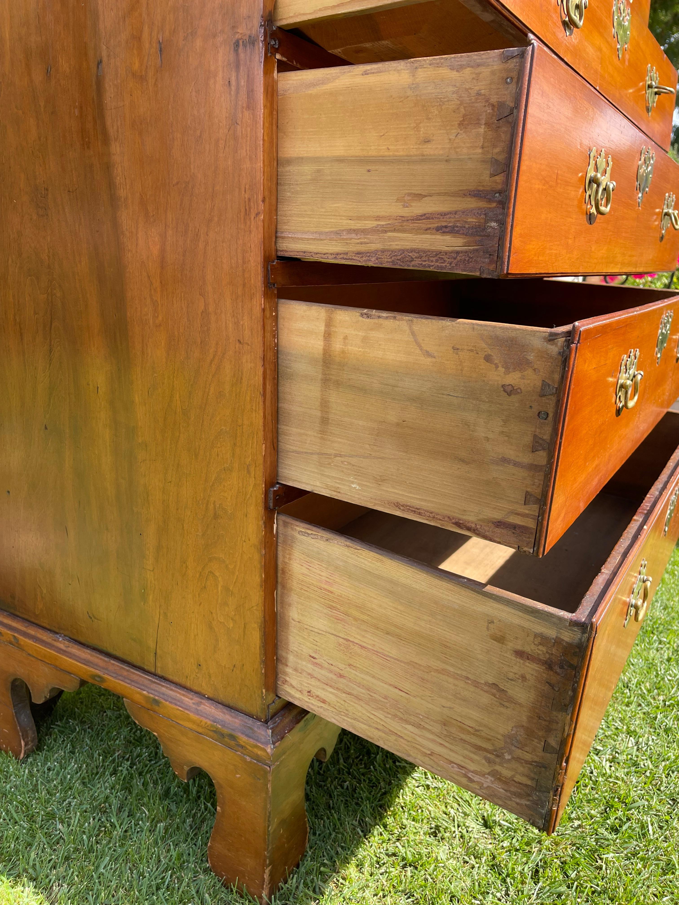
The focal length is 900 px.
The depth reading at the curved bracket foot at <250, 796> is 33.8 inches.
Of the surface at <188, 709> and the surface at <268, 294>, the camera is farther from the surface at <188, 709>.
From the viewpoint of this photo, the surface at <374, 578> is 29.8 inches away.
